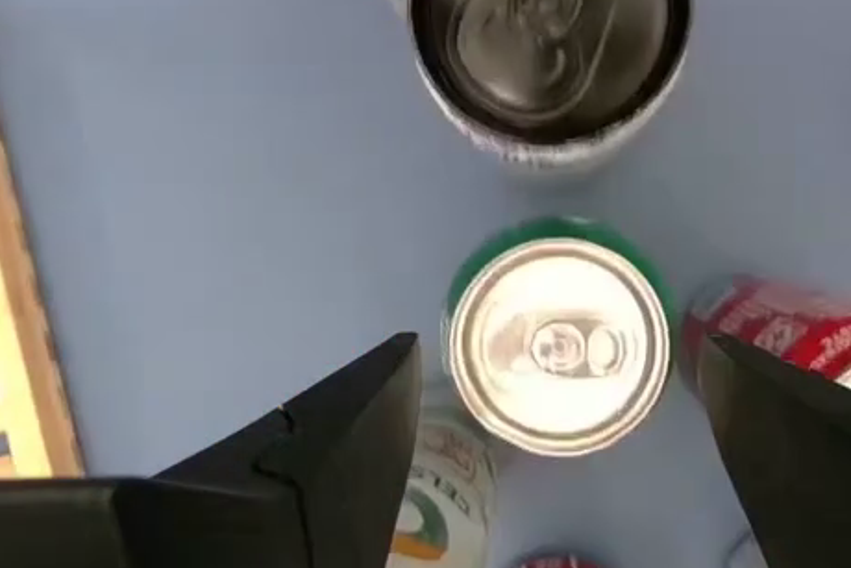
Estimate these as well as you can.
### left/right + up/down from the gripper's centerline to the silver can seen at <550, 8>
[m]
0.001 m to the left / 0.061 m up

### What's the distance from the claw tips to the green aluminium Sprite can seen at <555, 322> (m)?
0.040 m

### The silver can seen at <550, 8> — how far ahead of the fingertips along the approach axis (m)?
0.028 m

